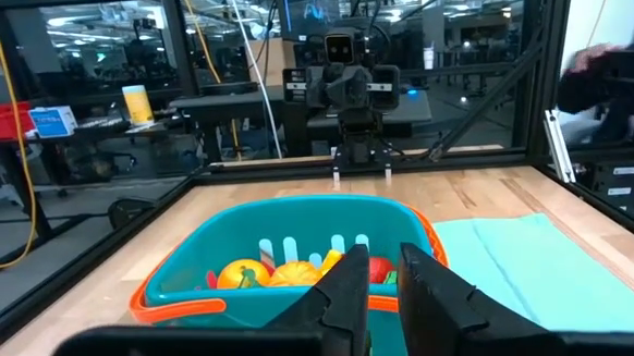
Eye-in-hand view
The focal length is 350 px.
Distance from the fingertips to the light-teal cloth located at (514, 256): 37.2 centimeters.
